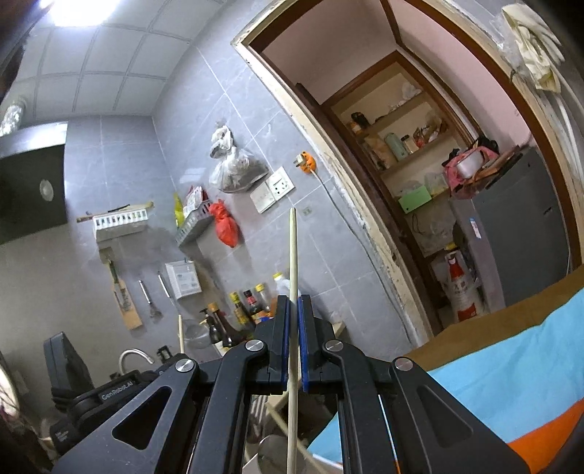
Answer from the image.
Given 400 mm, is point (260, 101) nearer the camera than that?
nope
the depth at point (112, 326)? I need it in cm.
around 60.8 cm
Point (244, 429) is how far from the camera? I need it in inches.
around 1.8 in
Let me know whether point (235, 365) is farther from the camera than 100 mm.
nope
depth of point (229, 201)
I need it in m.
around 0.885 m
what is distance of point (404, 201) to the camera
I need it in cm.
around 154.9 cm
